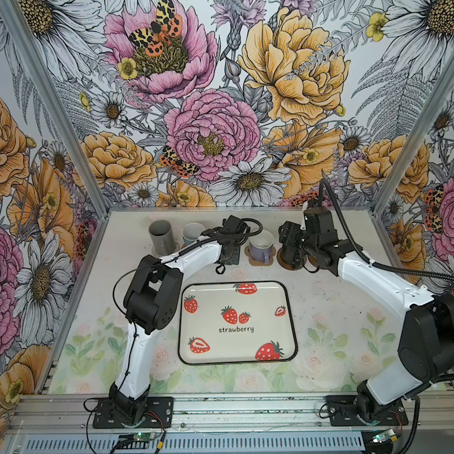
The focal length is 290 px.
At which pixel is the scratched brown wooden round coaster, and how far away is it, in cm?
(279, 254), 107.5 cm
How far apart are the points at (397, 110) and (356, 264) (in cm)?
68.2
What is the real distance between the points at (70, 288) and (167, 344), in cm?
43.9
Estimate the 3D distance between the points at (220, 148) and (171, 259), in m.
0.604
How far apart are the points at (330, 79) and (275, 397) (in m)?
0.952
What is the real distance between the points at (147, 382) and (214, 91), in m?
0.848
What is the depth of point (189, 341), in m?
0.873
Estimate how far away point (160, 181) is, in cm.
118.5
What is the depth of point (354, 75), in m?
0.886
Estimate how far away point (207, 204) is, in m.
1.277
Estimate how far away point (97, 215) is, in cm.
125.6
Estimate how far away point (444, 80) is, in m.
0.863
